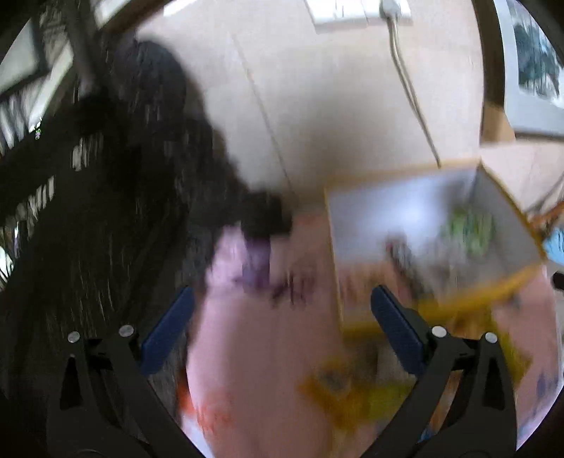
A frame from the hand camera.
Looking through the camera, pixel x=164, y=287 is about 31.9 cm away.
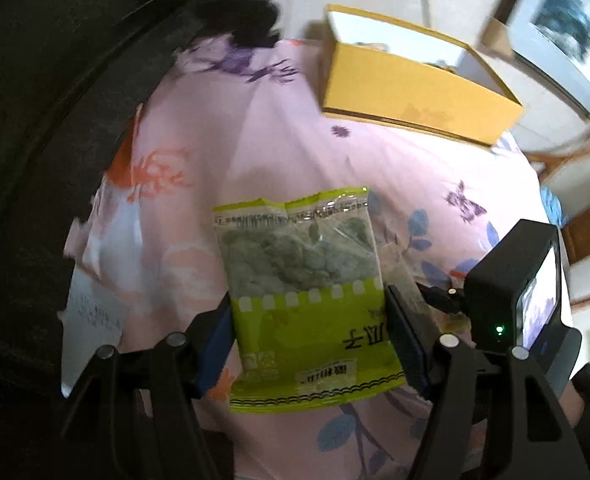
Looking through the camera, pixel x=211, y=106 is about 33.4 cm away.
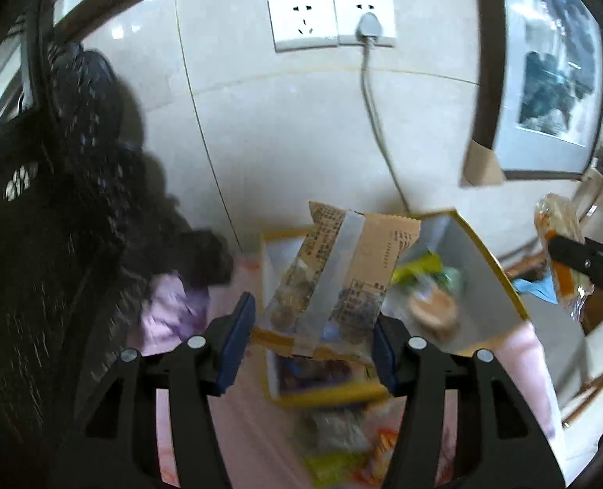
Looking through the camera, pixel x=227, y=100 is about 28.8 cm away.
